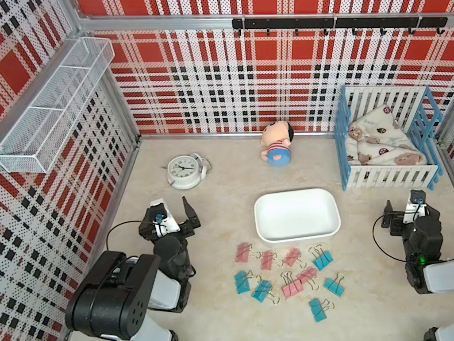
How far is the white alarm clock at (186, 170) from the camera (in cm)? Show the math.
Edges: (170, 185), (201, 155)
Actual size: about 14.4 cm
Apparent size = sqrt((201 - 170)^2 + (185 - 155)^2) = 43 px
Focal length: about 320 px
Depth = focal length * actual size / apparent size = 320 * 14.4 / 43 = 107.2 cm
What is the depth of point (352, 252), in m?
0.947
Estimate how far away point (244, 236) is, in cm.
97.9
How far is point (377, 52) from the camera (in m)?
1.023
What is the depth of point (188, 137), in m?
1.289
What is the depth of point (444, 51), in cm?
101.6
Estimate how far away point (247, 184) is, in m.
1.110
